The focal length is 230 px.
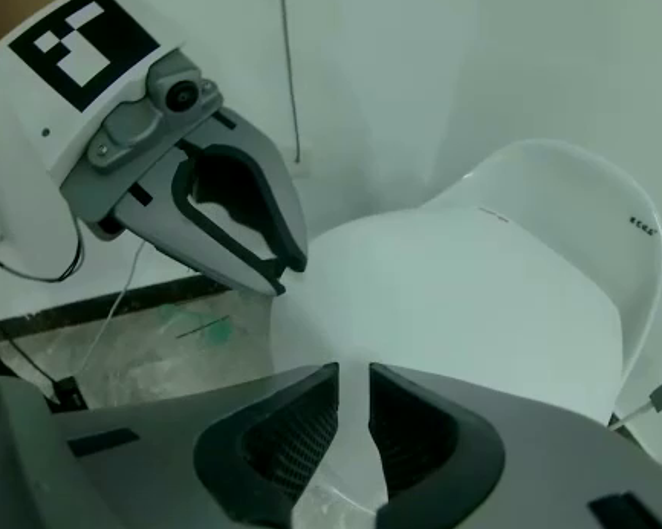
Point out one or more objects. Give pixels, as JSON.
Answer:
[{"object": "lid", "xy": [474, 298]}]

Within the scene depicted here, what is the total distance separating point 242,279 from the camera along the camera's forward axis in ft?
0.41

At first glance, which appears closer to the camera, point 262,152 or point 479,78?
point 262,152

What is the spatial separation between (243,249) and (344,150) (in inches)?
23.87

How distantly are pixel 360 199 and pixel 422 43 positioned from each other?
542mm

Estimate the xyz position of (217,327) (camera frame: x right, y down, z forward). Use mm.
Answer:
(-301, 169, 583)

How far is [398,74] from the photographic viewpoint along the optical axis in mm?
532

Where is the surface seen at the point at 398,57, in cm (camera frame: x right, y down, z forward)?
(17.9, -58.3, 49.6)

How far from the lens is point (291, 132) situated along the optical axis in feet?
1.74

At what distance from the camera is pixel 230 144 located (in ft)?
0.40

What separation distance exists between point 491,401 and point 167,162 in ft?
0.57

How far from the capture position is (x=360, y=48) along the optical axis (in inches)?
17.67

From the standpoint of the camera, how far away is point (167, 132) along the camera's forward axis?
100 millimetres

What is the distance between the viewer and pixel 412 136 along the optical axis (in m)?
0.70

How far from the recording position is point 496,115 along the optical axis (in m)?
0.56

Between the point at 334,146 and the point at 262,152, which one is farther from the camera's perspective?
the point at 334,146

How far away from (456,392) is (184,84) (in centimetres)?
18.2

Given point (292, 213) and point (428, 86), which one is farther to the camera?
point (428, 86)
